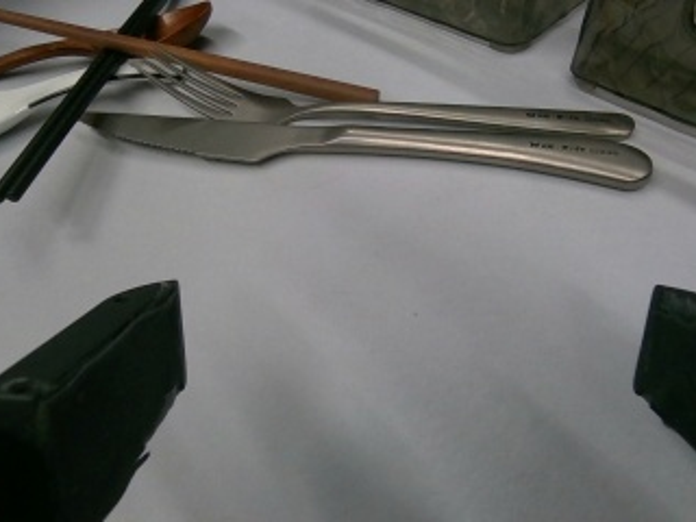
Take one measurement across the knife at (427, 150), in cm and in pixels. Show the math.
Physical size ≈ 21.5 cm
Opposite edges: (94, 126), (651, 167)
Size in the image = √((651 − 94)² + (167 − 126)²) = 559 px
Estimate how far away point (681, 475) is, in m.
0.103
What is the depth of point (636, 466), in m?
0.105
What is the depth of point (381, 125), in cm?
18.6
